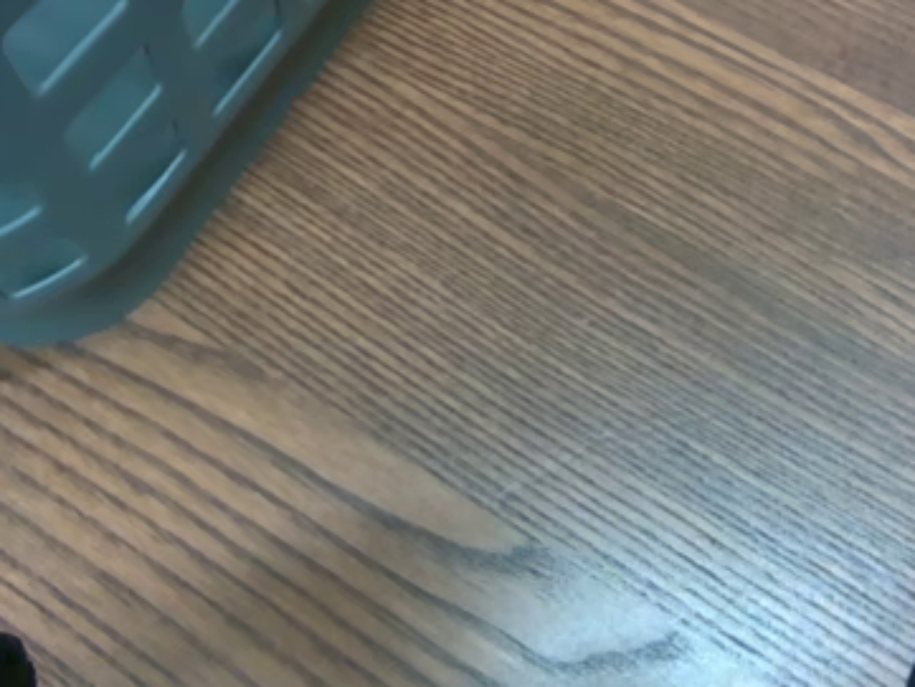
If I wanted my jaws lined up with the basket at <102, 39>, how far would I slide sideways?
5.4 cm left
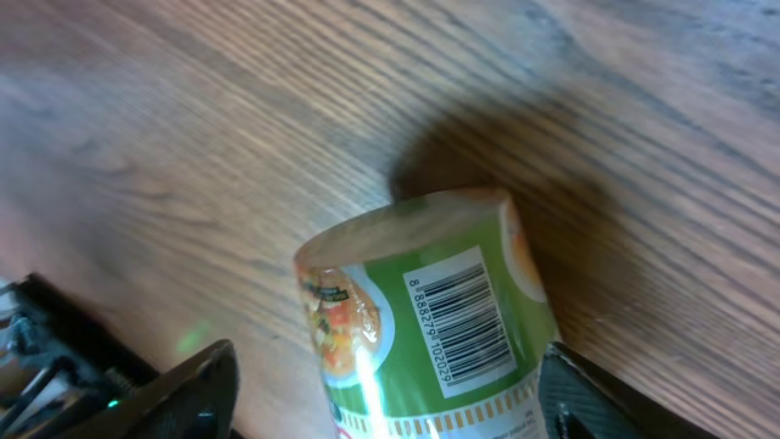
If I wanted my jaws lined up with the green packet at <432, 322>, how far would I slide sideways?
1.2 cm right
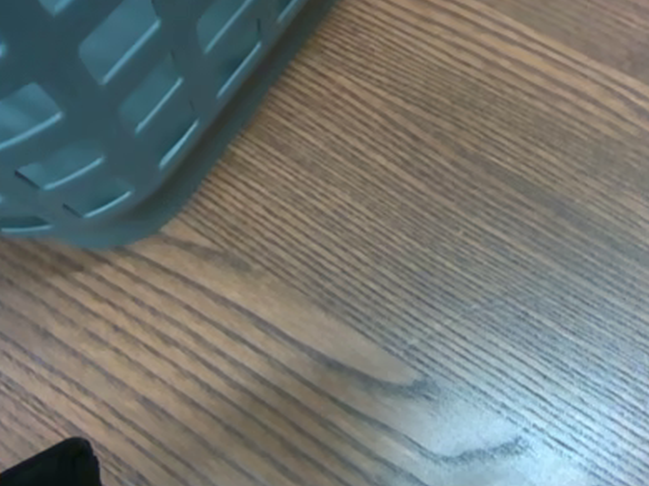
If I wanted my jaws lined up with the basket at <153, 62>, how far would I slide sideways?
5.4 cm left
